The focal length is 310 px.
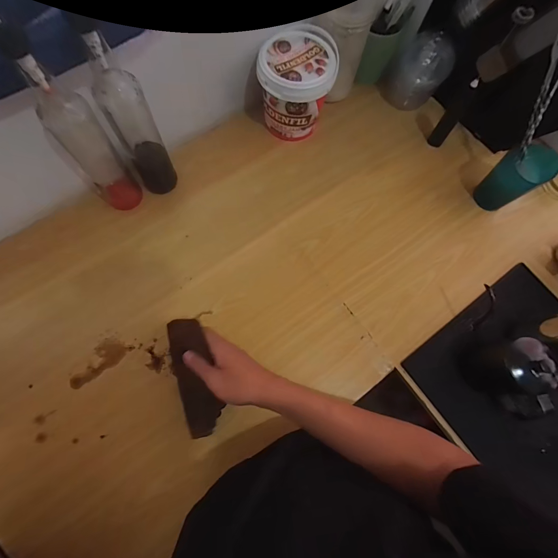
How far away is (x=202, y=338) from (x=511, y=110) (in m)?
0.690

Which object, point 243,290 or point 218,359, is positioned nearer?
point 218,359

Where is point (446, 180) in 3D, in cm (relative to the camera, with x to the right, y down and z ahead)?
(32.4, -19.0, 60.4)

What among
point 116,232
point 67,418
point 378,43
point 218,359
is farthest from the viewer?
point 378,43

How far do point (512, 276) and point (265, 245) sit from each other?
0.433 meters

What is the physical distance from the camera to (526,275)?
0.546 m

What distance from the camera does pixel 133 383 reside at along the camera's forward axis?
0.471 m

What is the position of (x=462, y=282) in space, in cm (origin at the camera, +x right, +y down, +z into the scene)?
(31.9, 0.7, 54.2)

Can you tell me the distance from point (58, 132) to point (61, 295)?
24.2 centimetres

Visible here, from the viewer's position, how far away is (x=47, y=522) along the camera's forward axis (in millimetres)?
400

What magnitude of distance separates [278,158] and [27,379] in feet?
1.783

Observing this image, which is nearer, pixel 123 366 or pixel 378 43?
pixel 123 366

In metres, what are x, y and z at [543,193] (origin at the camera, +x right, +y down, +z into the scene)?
(0.512, -0.166, 0.605)

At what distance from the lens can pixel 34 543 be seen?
1.279ft

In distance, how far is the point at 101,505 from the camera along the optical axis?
419mm

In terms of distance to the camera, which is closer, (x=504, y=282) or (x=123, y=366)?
(x=123, y=366)

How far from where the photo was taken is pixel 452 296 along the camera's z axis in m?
0.535

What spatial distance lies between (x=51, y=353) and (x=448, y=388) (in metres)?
0.616

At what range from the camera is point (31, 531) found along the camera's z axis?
394 millimetres

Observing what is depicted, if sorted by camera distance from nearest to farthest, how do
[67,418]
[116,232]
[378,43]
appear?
[67,418]
[116,232]
[378,43]

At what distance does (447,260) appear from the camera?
55.1 centimetres

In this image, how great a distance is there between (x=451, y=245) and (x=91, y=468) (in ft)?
2.190

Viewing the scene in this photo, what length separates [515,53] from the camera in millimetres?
591
